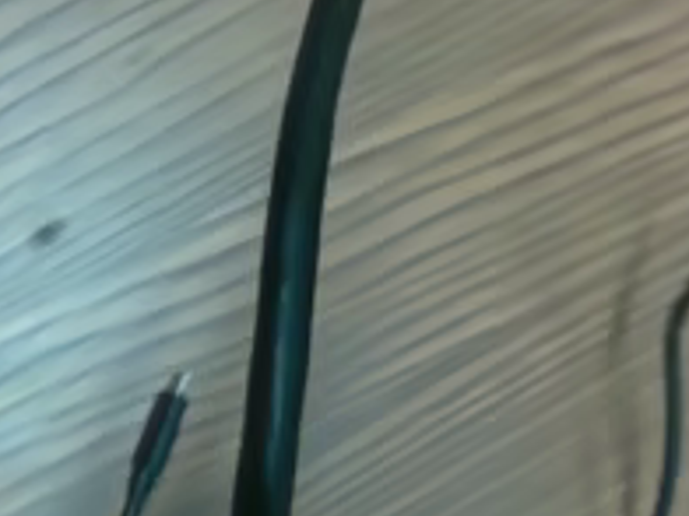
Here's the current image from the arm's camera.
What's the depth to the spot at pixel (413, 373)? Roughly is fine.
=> 36 centimetres.
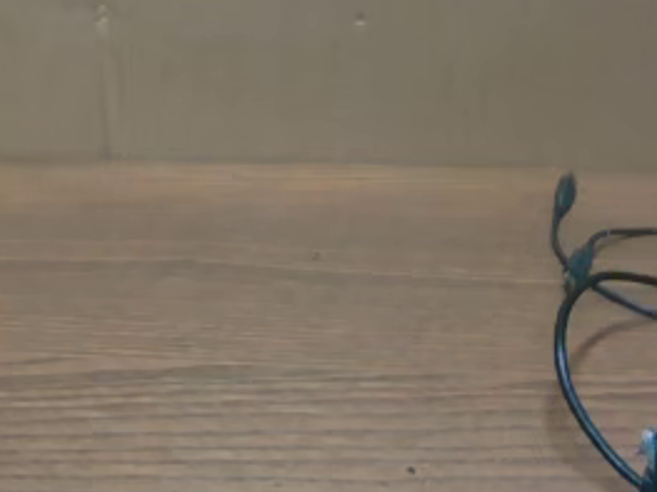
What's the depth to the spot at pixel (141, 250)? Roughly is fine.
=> 51 centimetres.
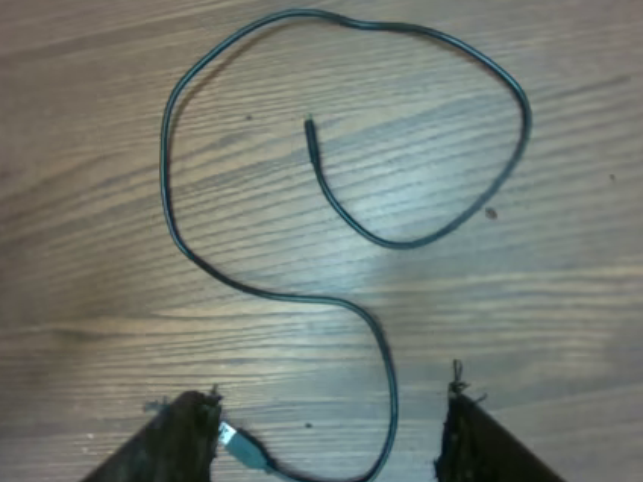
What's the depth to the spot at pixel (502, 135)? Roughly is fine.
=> 32 centimetres.
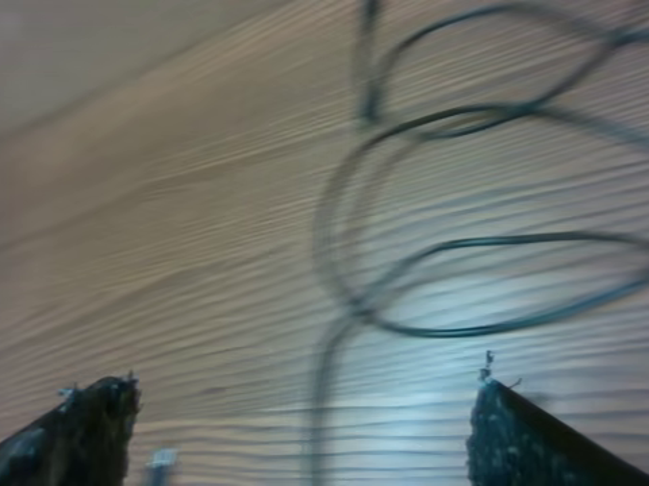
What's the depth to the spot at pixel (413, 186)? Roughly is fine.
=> 32 centimetres.
